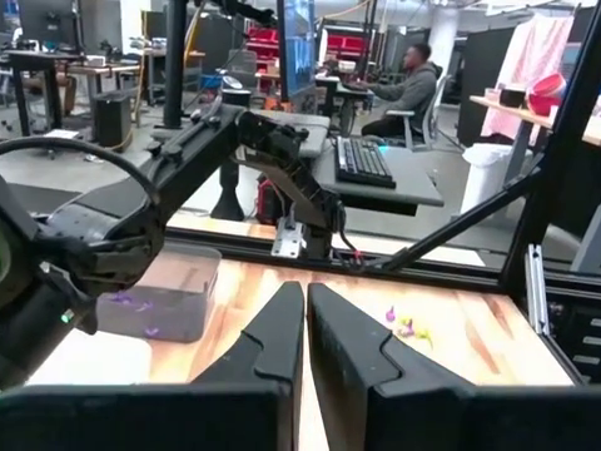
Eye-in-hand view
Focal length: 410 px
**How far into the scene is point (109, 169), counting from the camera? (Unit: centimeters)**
Around 373.1 cm.

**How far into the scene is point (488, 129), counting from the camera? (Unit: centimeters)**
Around 395.9 cm.

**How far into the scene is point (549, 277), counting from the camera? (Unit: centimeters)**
Around 80.1 cm.

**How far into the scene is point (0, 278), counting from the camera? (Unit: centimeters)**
Around 20.9 cm.

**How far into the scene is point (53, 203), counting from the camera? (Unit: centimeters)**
Around 289.5 cm.

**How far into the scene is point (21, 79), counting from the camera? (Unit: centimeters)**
Around 363.0 cm.

